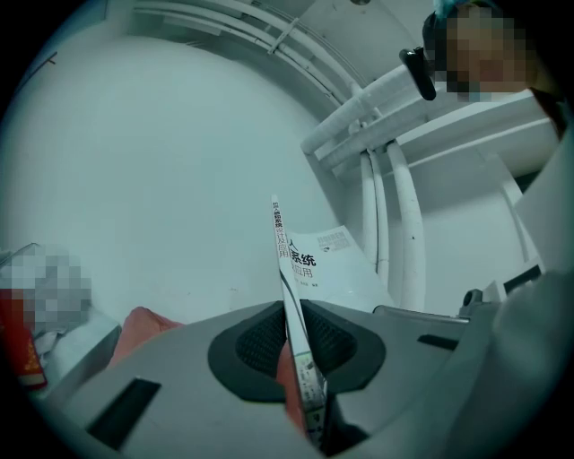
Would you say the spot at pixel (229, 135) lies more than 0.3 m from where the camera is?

yes

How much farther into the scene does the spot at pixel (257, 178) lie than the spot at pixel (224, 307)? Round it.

The gap is 0.21 m.

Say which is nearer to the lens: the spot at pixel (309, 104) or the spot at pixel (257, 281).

That would be the spot at pixel (257, 281).

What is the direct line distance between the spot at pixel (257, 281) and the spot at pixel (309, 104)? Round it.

1.84 m or so.

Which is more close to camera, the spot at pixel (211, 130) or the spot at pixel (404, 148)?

The closer one is the spot at pixel (211, 130).

